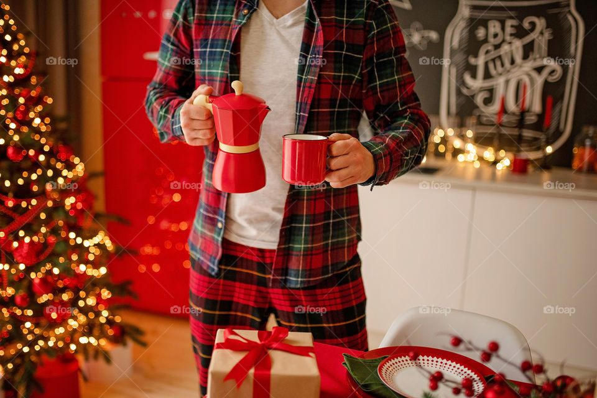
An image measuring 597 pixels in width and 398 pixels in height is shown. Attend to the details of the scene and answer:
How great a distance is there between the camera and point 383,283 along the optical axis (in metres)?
2.53

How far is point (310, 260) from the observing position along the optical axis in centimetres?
121

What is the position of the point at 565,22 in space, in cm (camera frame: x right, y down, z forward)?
(134, -89, 249)

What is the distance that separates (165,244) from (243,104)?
186 cm

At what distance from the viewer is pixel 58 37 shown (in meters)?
2.50

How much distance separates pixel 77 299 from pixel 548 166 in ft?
7.52

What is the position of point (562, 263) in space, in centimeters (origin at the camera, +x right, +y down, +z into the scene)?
(119, 29, 224)

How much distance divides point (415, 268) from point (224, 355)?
1.80m

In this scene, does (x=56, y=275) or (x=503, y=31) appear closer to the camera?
(x=56, y=275)

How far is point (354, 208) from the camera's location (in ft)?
4.23

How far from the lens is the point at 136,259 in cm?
272

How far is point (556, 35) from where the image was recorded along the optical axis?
2520 millimetres

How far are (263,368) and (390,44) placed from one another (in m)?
0.82

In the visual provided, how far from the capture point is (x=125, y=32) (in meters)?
2.50

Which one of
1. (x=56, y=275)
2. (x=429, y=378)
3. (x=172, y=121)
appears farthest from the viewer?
(x=56, y=275)

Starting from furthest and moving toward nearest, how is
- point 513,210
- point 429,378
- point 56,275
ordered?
point 513,210, point 56,275, point 429,378

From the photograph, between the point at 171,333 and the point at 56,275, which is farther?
the point at 171,333

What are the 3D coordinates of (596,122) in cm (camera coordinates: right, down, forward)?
(153, -39, 255)

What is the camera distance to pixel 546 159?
8.41 ft

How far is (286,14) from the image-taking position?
1189mm

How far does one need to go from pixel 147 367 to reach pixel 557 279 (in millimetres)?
1934

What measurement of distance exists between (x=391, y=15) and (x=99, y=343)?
1.67 m

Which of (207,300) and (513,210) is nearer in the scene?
(207,300)
